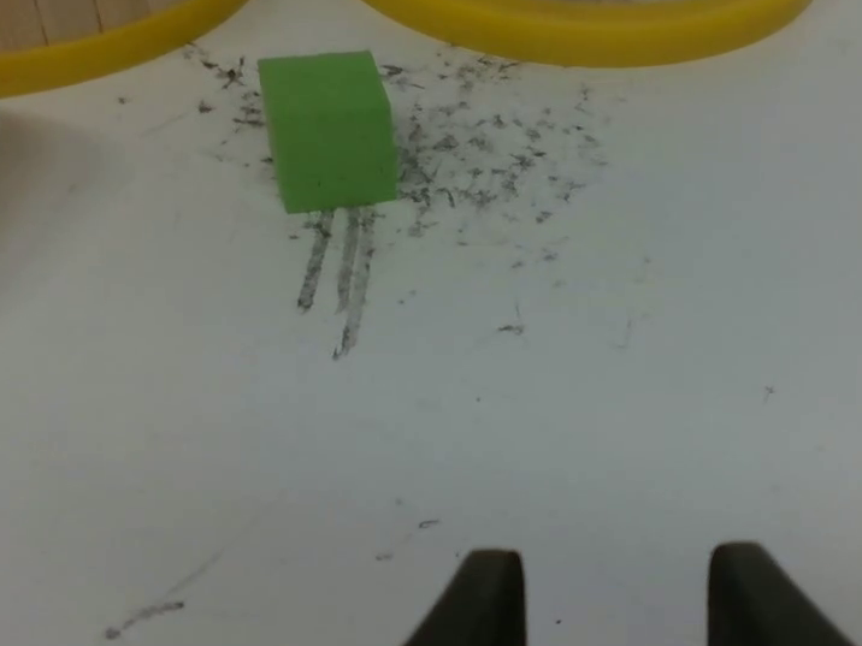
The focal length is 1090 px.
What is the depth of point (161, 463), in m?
0.265
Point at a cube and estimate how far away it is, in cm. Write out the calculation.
Pixel: (322, 89)
Edges: (319, 55), (340, 205)
Apparent size = √((340 - 319)² + (205 - 55)²) = 151 px
Real size ≈ 4.6 cm
Depth = focal length × real size / apparent size = 1090 × 4.6 / 151 = 33.2 cm
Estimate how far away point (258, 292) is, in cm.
31.2
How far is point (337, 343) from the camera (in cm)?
30.0
